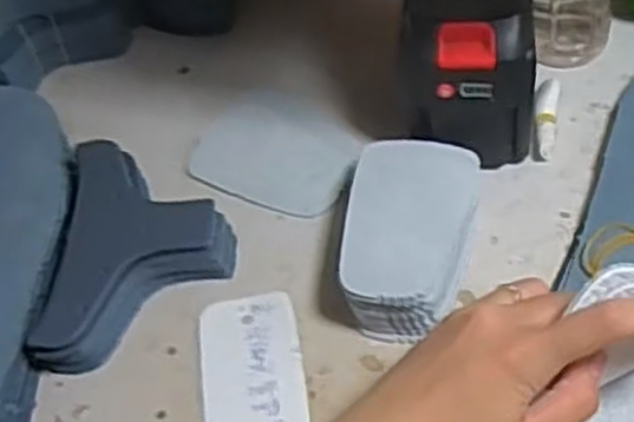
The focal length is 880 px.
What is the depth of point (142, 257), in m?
0.478
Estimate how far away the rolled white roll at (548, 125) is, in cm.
54.9
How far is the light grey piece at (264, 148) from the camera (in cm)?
55.9
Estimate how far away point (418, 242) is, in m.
0.466
